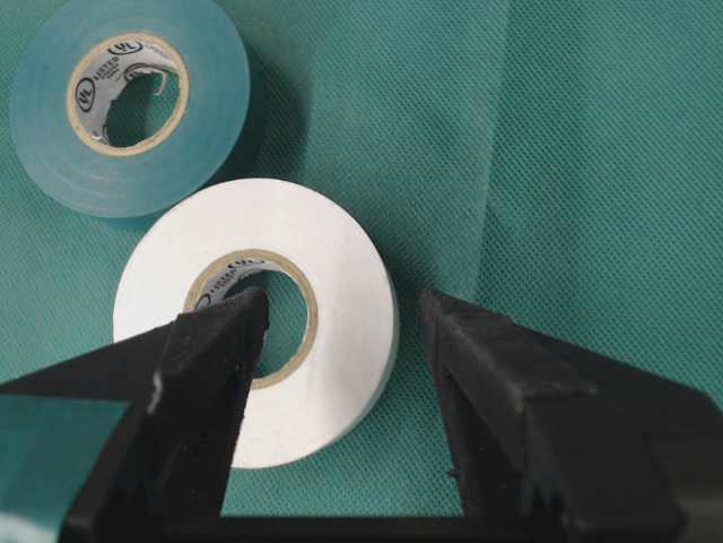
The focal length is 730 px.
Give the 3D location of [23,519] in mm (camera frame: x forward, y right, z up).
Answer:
(78, -35, -25)

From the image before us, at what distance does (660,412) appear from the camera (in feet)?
0.28

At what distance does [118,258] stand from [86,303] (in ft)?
0.05

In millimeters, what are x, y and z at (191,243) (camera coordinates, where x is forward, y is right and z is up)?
(196, -44, 10)

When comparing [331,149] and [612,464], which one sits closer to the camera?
[612,464]

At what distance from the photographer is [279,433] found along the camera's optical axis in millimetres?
185

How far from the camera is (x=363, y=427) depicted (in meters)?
0.20

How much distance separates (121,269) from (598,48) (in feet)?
0.50

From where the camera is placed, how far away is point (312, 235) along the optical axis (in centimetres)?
19.2

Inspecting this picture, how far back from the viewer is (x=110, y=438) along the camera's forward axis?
0.08 m

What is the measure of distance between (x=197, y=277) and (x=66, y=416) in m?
0.11

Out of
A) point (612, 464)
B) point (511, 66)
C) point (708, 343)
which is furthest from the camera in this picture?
point (511, 66)

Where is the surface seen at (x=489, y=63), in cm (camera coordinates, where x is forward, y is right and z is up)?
(21.3, 3.9, 6.3)

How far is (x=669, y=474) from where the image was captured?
79 mm

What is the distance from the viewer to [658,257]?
19.7 cm

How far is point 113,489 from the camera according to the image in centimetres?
8.0

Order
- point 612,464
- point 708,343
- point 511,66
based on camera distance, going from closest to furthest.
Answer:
point 612,464
point 708,343
point 511,66

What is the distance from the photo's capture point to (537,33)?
0.21 m

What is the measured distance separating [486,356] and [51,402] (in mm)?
60

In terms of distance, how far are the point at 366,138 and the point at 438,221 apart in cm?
3.3

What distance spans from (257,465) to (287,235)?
5.9cm

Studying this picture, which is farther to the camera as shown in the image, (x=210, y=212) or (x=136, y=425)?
(x=210, y=212)

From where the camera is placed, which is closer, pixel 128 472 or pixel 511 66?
pixel 128 472
